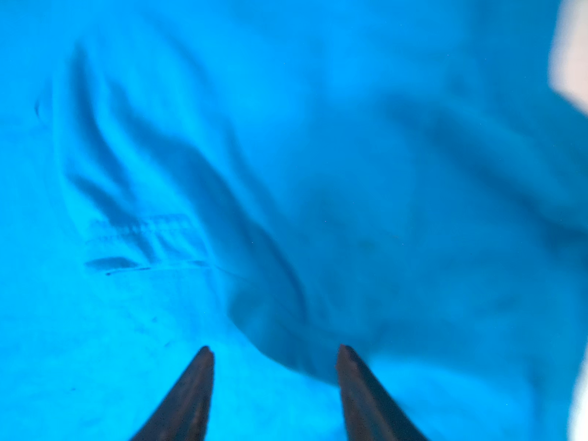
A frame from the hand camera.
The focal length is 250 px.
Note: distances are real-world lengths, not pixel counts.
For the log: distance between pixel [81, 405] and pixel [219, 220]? 13.1 centimetres
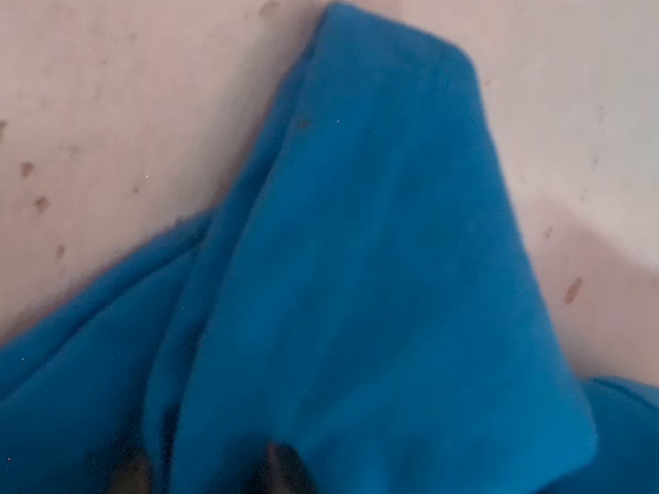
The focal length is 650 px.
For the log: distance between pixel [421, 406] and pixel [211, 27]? 6.1 centimetres
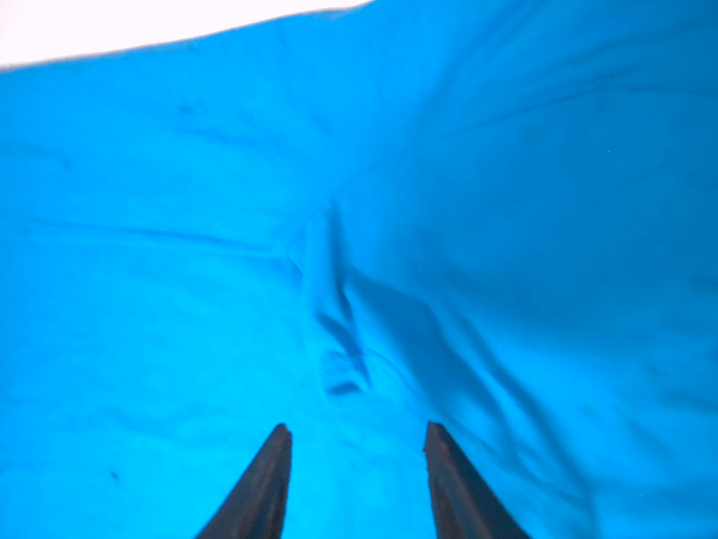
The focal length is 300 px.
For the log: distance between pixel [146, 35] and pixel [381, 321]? 20.7 centimetres
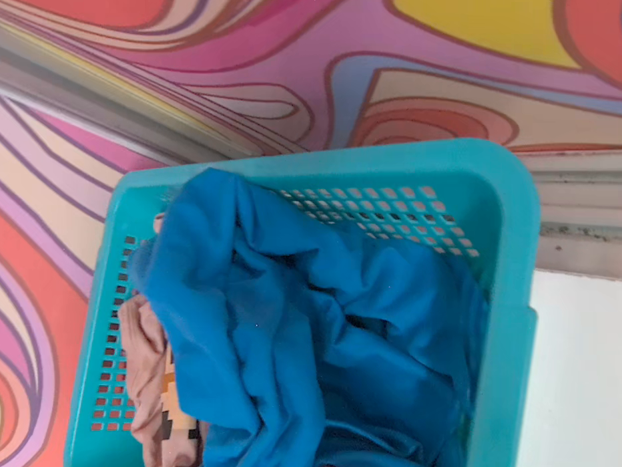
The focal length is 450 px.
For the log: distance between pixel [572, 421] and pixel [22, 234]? 41.3 centimetres
